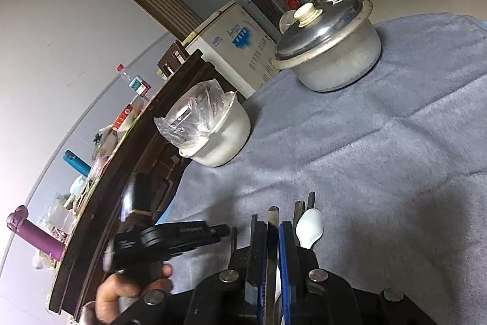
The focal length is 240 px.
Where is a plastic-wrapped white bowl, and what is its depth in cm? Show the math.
Location: (229, 136)
Edges: (197, 162), (247, 114)
Span in the image = sqrt((247 - 197)^2 + (162 - 114)^2) = 69 px
Physical span ≈ 14.7 cm
Depth = focal length * physical span / span in the image = 240 * 14.7 / 69 = 51.1 cm
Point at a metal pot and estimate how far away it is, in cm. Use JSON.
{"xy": [332, 45], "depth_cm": 31.3}
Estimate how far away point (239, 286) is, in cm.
7.6
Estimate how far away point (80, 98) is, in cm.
128.7
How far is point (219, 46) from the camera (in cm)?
162.6
